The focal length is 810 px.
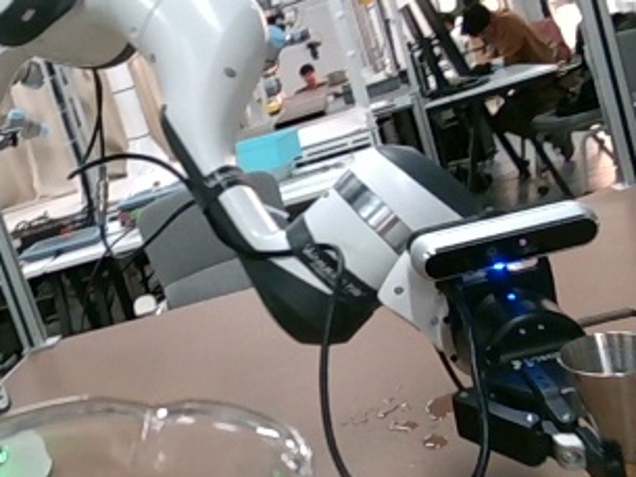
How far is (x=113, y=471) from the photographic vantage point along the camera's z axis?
0.150 metres

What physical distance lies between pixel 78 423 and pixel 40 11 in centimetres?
59.0

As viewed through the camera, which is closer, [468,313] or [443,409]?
[468,313]

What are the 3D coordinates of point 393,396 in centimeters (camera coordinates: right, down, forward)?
(8.1, 17.7, 93.0)

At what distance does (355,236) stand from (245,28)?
0.634ft

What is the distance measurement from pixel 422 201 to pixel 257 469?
0.481m

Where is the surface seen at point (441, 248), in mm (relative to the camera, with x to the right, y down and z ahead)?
(80, 7, 551)

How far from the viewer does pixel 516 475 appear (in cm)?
71.3

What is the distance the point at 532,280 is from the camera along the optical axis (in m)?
0.549

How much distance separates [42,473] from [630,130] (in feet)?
4.816

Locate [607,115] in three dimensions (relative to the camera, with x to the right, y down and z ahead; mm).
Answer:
(498, -215, 1473)

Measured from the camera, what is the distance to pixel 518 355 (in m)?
0.534

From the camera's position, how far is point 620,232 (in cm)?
127.3

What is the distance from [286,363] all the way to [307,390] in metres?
0.116

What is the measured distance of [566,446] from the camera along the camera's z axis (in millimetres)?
507

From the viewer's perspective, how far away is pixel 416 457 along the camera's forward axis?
0.784 m

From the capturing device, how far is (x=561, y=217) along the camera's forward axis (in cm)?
54.3

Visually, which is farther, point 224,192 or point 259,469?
point 224,192

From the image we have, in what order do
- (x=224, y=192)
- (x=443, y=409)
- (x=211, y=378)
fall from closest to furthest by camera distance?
(x=224, y=192) → (x=443, y=409) → (x=211, y=378)

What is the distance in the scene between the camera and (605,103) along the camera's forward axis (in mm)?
1467

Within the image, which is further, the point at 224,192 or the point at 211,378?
the point at 211,378

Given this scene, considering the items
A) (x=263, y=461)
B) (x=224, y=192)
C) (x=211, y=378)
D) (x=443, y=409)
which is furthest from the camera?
(x=211, y=378)

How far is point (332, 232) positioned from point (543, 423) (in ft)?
0.662
